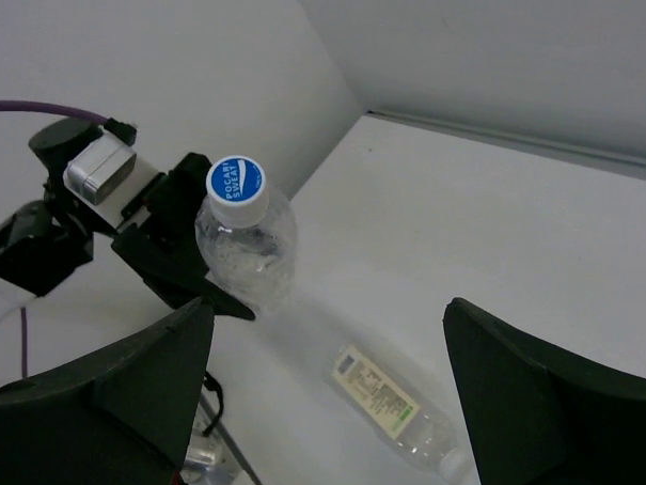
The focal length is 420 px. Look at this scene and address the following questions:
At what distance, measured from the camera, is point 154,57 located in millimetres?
807

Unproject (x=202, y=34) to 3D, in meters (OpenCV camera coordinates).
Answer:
(-0.241, -0.416, 0.844)

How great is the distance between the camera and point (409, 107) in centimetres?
97.5

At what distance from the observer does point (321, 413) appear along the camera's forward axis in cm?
65.4

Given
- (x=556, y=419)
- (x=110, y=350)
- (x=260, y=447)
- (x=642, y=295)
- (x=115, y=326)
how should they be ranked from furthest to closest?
(x=115, y=326)
(x=260, y=447)
(x=642, y=295)
(x=110, y=350)
(x=556, y=419)

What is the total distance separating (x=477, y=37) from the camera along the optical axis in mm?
680

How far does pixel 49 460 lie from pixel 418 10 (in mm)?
819

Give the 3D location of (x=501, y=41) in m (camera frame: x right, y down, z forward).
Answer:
(0.283, -0.320, 0.653)

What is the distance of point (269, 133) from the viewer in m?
1.010

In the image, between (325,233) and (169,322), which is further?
(325,233)

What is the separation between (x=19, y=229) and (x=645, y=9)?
0.708 m

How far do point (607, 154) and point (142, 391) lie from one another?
0.763m

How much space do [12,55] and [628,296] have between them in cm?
97.8

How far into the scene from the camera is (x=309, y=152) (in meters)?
1.096

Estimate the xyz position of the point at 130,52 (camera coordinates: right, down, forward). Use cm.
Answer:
(-35.5, -35.0, 78.2)

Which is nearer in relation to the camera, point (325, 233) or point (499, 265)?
point (499, 265)

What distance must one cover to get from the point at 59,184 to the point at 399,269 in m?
0.520

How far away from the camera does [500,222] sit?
26.46 inches

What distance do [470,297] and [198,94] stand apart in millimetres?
671

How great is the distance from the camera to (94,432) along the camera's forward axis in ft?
0.247

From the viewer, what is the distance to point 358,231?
827 mm

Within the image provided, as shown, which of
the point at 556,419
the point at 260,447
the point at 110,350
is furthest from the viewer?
the point at 260,447
